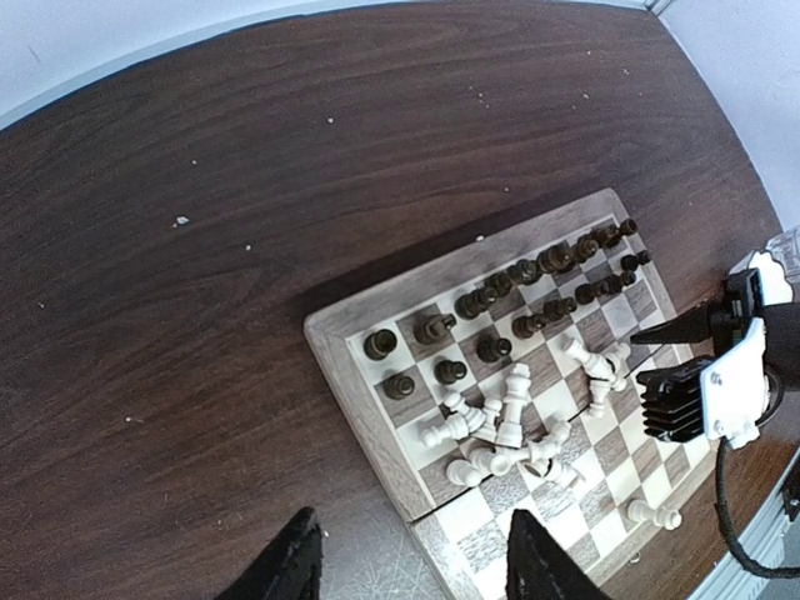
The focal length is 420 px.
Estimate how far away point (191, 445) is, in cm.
23.9
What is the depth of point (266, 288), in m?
0.271
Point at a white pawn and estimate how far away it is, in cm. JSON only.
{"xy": [663, 518], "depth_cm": 24.6}
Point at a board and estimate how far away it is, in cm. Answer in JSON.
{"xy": [623, 461], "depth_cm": 28.8}
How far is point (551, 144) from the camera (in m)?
0.361
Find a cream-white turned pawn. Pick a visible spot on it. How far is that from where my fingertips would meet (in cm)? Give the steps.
Where the fingertips would meet: pixel (416, 530), depth ~ 9.3 cm
Cream-white turned pawn: pixel (454, 430), depth ~ 24.6 cm
Ahead = object depth - fingertip depth = 24.6 - 9.3 = 15.3 cm
Right of the fingertips ~ 2.5 cm
Down from the fingertips ~ 1.8 cm
Distance = sqrt(ahead**2 + right**2 + down**2) = sqrt(15.3**2 + 2.5**2 + 1.8**2) = 15.6 cm
